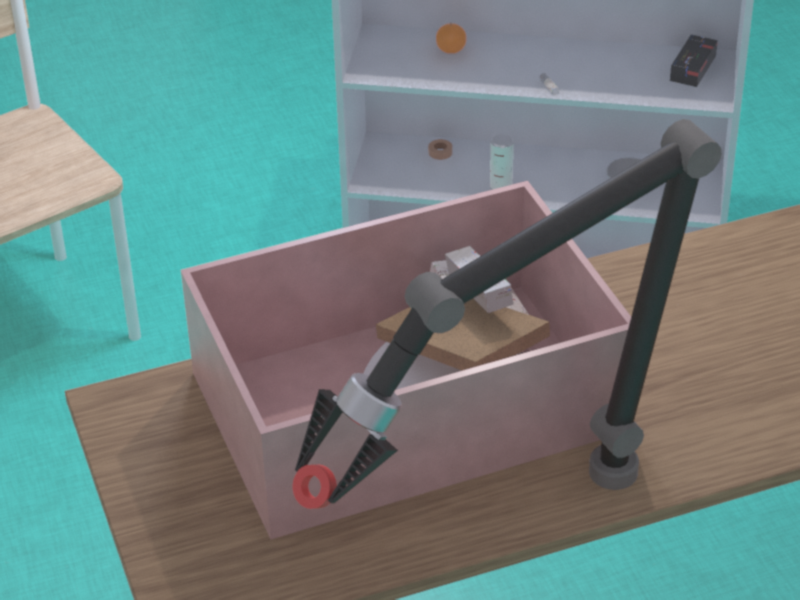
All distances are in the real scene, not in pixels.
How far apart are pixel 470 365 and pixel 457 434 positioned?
0.388 ft

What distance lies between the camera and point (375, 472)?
2.804 metres

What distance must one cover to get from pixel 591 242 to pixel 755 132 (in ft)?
2.335

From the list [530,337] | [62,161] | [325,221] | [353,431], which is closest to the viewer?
[353,431]

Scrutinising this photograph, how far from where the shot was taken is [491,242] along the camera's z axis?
10.338ft

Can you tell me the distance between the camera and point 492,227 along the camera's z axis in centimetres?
313.1

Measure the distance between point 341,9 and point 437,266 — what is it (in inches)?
46.41

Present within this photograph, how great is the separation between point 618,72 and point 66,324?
1.457 m

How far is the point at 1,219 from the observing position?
13.478 ft

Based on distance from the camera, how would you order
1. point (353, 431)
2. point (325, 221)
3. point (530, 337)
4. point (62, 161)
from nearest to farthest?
point (353, 431), point (530, 337), point (62, 161), point (325, 221)

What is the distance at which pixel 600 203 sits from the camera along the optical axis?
2508mm

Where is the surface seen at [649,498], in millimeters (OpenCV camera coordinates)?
(380, 303, 2857)

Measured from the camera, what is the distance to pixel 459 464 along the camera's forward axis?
2864mm

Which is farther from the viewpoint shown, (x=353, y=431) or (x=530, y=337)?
(x=530, y=337)

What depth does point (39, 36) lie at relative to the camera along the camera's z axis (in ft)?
18.170

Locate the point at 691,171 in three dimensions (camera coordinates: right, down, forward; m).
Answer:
(0.394, -0.174, 2.530)

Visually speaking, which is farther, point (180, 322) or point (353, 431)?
point (180, 322)

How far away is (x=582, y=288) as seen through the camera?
9.751ft

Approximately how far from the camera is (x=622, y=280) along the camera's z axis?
3.254m

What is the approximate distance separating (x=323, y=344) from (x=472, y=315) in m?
0.279

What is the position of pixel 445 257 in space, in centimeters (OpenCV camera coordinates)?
(7.6, -7.1, 313.2)

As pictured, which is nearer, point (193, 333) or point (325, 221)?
point (193, 333)

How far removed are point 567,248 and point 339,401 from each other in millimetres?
625
